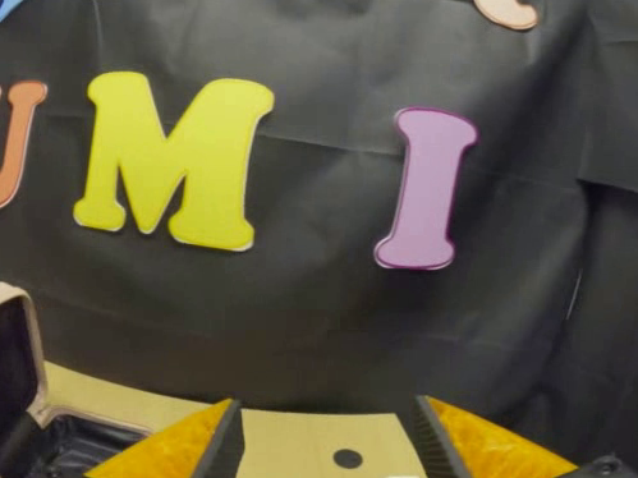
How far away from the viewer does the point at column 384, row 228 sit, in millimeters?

Roughly 771 mm.

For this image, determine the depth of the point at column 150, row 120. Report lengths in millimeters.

Looks like 689 mm.

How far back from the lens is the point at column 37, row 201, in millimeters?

Around 694 mm.

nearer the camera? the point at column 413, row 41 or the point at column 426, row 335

The point at column 413, row 41 is nearer the lens.

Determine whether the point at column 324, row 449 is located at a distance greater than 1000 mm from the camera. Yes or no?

No.

